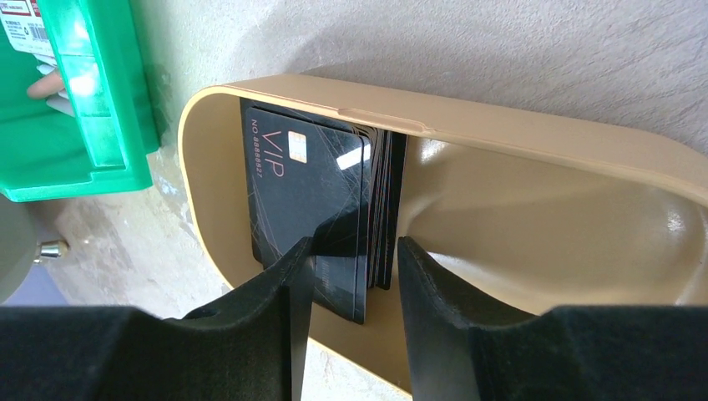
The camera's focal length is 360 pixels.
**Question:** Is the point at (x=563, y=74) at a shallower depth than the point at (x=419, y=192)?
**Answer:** Yes

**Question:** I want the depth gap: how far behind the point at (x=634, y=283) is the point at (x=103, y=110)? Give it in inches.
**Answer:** About 2.9 inches

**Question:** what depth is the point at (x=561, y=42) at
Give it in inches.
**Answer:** About 4.0 inches

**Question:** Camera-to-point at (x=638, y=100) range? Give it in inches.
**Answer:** About 3.8 inches

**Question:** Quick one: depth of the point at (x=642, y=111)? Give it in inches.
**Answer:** About 3.8 inches

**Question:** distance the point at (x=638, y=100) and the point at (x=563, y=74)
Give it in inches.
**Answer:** About 0.8 inches

